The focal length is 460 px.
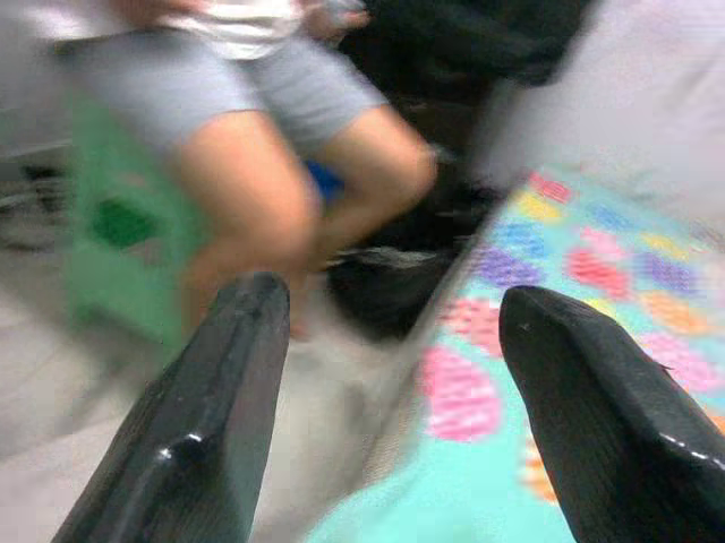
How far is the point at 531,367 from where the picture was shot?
3.53 inches

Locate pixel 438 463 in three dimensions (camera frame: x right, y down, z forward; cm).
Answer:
(7.3, 19.4, 46.2)

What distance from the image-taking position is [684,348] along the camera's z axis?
793 mm

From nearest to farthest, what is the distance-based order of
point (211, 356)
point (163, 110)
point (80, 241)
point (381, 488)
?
point (211, 356) < point (381, 488) < point (163, 110) < point (80, 241)

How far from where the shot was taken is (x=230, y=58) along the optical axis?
0.718 m

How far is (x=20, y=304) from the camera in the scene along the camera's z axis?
102.9 centimetres

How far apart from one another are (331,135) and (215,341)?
810mm

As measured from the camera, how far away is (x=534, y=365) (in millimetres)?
89

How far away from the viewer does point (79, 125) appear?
855 mm

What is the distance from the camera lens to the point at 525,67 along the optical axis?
1.102 metres

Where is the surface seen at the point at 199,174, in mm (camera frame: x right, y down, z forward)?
(-213, -122, 591)

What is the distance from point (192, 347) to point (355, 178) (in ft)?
2.713

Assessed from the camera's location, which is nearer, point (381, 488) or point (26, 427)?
point (381, 488)

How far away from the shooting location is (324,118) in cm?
82.7

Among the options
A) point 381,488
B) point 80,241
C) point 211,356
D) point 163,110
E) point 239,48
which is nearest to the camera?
point 211,356

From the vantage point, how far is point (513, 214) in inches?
40.64

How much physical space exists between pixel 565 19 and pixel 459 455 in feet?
3.421

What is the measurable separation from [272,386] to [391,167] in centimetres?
79.4

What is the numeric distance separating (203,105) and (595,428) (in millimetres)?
633

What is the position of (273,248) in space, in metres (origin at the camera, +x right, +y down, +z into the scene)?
(-0.121, -0.028, 0.603)

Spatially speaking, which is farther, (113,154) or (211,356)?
(113,154)

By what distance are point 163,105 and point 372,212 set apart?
42.6 centimetres
